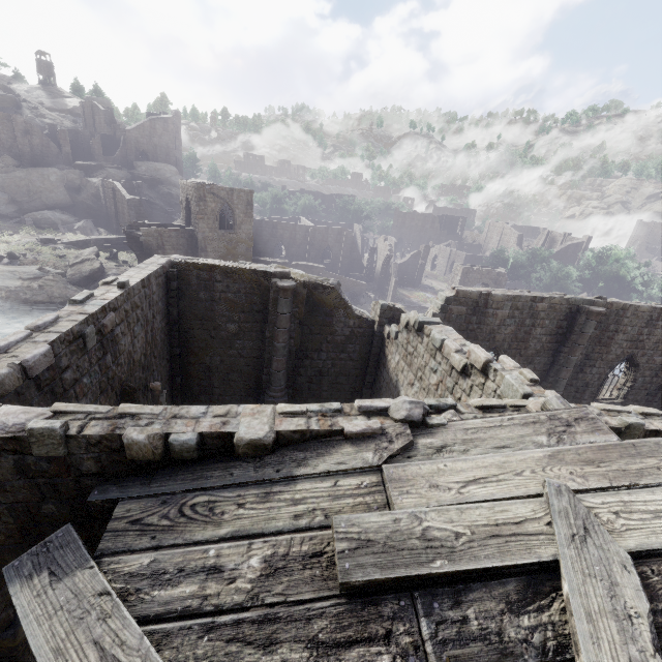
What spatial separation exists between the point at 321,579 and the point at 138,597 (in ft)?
6.23

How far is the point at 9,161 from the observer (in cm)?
4841

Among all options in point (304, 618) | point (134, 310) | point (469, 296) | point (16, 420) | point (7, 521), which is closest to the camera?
point (304, 618)

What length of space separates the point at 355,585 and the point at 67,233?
5653 centimetres

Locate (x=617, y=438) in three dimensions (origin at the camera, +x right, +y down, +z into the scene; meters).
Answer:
(4.11, 1.54, 4.76)

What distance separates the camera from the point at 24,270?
98.2 feet

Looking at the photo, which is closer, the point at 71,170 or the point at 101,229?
the point at 101,229

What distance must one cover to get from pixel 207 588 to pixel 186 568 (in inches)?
13.5

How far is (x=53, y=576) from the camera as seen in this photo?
3.55 meters

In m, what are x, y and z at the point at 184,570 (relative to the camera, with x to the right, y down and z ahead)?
(-1.60, 2.61, 3.61)

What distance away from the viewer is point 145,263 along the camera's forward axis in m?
11.8

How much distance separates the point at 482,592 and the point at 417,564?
680 mm

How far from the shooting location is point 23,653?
18.1 feet

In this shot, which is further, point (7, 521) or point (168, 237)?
point (168, 237)

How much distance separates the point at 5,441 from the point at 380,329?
41.1 ft

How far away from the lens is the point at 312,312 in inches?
568

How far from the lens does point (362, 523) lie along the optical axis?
12.2ft

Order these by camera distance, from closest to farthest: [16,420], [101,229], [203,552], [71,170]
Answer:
[203,552] → [16,420] → [101,229] → [71,170]

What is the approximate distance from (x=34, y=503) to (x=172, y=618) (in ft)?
9.41

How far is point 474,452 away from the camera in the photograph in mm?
4676

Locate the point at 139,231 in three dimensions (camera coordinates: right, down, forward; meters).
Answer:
(-19.62, -10.21, 33.84)

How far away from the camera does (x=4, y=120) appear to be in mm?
48250
